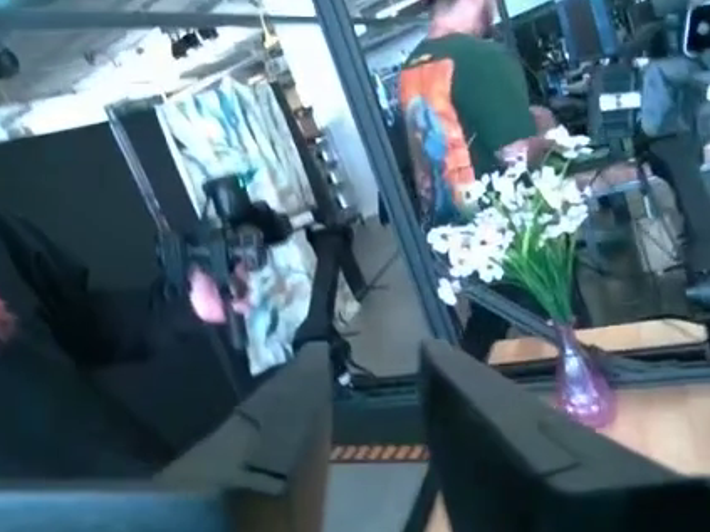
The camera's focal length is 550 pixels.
Prompt: Which has the lower depth value, point 302,512 or point 551,156?
Response: Point 302,512.

Prompt: distance point 499,203 and point 98,188
(in mm)
Response: 2280 mm.

Prompt: Which is further into the scene, point 98,188 or the violet vase seen at 579,388?
Response: Point 98,188.

Prompt: i need the depth for point 123,239
(in mm)
Response: 2547 mm.

